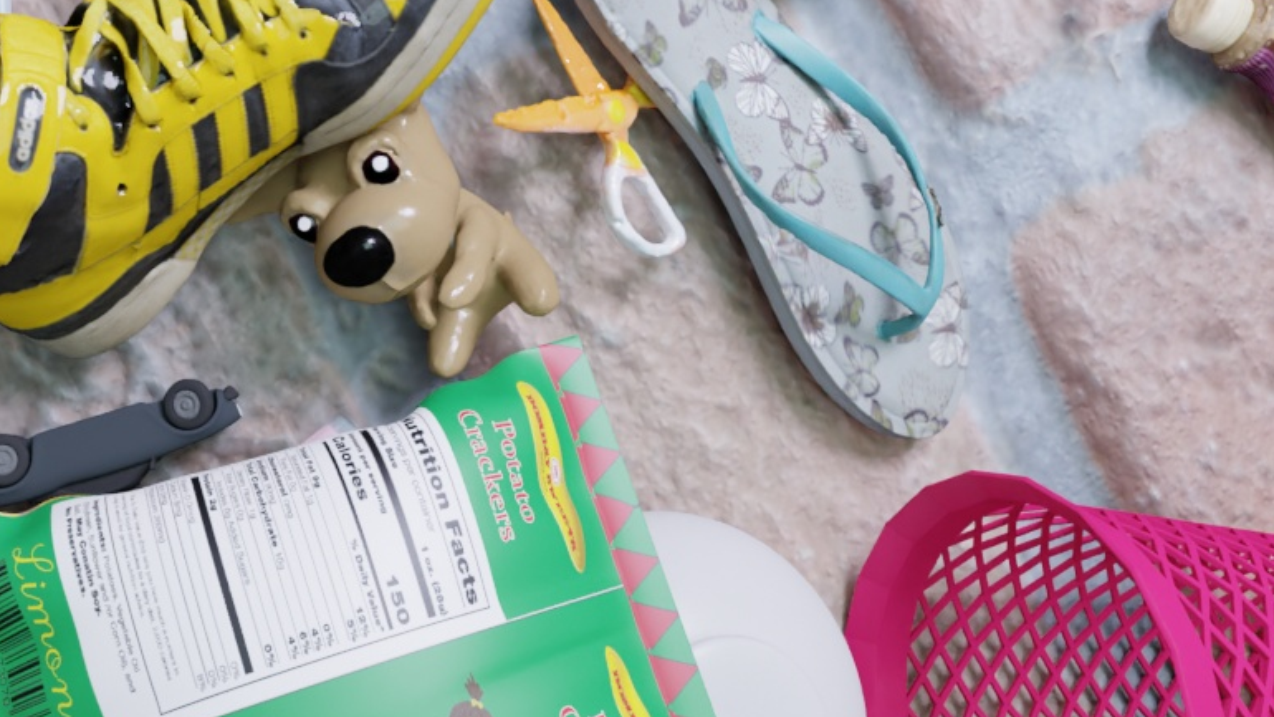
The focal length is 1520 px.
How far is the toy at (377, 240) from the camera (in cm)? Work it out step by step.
Endpoints: (294, 164), (461, 371)
Real span: about 10.1 cm
Span in the image = sqrt((461 - 294)^2 + (371 - 164)^2) = 266 px
Distance = focal length * real span / span in the image = 1520 * 10.1 / 266 = 57.7 cm
